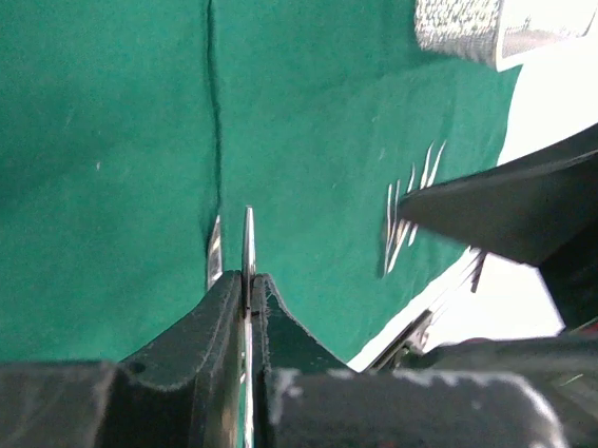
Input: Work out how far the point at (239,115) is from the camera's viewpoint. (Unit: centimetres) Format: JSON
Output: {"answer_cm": 23.7}
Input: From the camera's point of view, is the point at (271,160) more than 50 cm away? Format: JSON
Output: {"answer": false}
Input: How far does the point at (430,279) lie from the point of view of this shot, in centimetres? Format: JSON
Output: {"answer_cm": 61.1}
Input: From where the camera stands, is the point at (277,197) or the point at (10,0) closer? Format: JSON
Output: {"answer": "point at (10,0)"}
